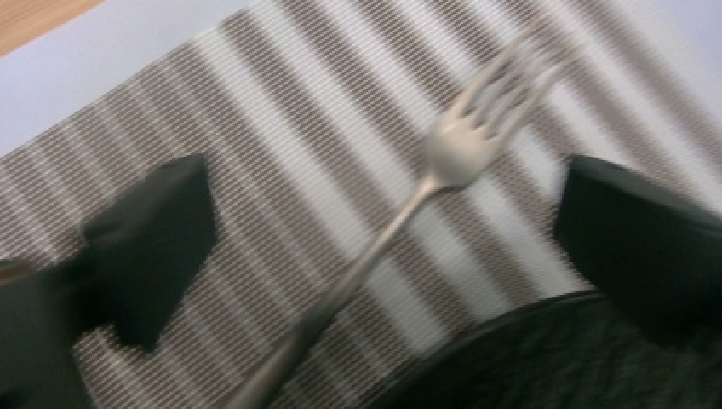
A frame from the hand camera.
The striped placemat @ 281,111 lies at roughly 12.4 cm from the camera.
The depth at the metal fork @ 443,162 is 12.4 cm.
The picture puts the round black dish @ 544,358 at a depth of 10.6 cm.
The depth of pixel 702,55 is 13.5 cm.
The camera is separated from pixel 700,94 by 13.3 cm.
